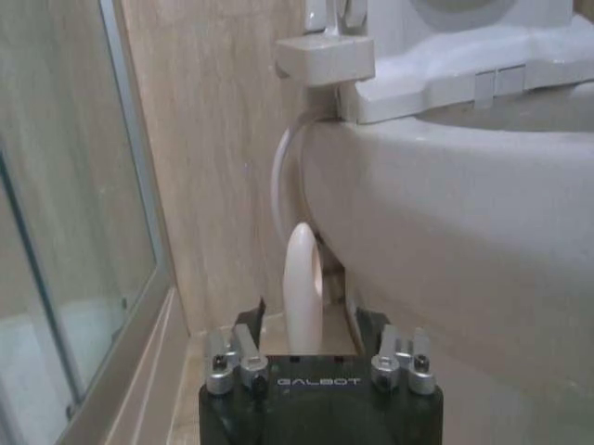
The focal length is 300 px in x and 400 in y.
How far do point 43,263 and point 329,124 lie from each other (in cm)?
43.8

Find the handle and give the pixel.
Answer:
(303, 287)

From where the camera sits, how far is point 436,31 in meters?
0.42

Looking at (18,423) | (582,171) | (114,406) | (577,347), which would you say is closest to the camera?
(582,171)

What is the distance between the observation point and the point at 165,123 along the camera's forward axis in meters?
0.63

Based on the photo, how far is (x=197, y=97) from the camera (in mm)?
634

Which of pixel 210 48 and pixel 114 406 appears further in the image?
pixel 210 48

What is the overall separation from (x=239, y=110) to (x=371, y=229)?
414mm

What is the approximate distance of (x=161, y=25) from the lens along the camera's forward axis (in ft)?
2.00

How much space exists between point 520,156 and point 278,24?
0.56 metres

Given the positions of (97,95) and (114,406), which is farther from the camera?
(97,95)

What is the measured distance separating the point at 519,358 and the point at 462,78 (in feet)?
0.82

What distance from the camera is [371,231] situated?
36.1 centimetres

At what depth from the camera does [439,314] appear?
0.993 ft

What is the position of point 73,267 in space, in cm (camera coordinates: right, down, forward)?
(-37.2, 5.3, 49.7)

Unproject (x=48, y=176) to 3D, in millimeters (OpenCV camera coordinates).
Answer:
(-379, -55, 456)

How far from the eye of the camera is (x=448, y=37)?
404 millimetres

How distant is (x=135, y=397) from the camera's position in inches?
20.16
